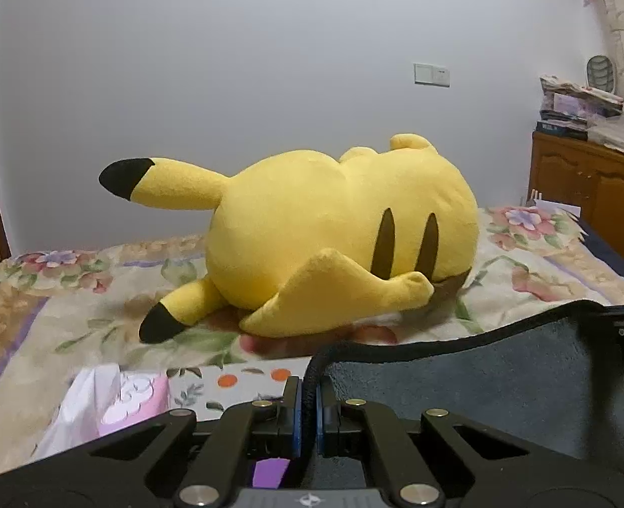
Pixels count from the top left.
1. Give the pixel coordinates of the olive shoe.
I can't spot any olive shoe.
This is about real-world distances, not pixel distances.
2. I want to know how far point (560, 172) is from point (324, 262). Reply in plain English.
From point (560, 172) to point (324, 262) it is 63.7 inches.
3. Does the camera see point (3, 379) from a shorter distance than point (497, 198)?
Yes
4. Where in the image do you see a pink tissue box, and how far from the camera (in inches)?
(118, 403), 9.8 inches
